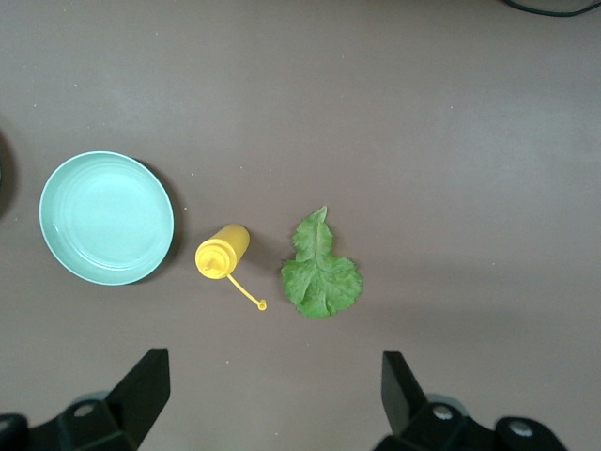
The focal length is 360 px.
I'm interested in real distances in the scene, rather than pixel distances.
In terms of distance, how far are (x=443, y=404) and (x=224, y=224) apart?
1.563ft

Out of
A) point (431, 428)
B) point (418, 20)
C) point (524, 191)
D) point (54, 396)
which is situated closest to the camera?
point (431, 428)

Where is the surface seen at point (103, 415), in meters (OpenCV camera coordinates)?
(-0.058, 0.055, 0.105)

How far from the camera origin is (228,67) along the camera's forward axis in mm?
516

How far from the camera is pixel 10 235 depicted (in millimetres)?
561

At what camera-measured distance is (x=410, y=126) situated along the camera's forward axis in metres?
0.527

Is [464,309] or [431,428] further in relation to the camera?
[464,309]

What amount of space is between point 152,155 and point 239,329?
11.78 inches

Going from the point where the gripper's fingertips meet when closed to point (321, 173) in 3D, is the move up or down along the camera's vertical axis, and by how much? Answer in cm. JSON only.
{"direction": "up", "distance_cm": 13.9}

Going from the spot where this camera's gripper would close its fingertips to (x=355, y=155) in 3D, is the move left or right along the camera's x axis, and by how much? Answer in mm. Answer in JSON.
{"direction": "right", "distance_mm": 88}

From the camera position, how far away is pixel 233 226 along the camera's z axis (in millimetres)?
529

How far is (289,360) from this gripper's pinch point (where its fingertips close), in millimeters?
452

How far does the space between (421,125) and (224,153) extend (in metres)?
0.290

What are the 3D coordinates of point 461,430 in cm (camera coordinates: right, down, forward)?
(4.3, 5.5, 9.7)

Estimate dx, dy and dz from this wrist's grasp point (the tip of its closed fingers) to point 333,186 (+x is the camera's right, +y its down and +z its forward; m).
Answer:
(0.057, -0.120, 0.378)

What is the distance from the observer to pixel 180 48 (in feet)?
1.684

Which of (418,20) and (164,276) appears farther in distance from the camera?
(164,276)

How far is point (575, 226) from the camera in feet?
1.792

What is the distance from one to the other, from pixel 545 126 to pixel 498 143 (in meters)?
0.071

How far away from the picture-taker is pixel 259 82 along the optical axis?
0.519 metres

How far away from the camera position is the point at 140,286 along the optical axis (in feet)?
1.872

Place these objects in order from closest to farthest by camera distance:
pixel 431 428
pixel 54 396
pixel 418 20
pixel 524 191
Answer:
pixel 431 428 → pixel 418 20 → pixel 524 191 → pixel 54 396

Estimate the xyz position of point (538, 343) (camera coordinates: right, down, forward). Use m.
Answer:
(0.377, 0.186, 0.576)

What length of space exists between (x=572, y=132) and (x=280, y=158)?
1.405 ft

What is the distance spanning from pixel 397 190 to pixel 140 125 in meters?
0.392

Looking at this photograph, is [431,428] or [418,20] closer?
[431,428]

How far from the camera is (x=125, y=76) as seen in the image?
52.1cm
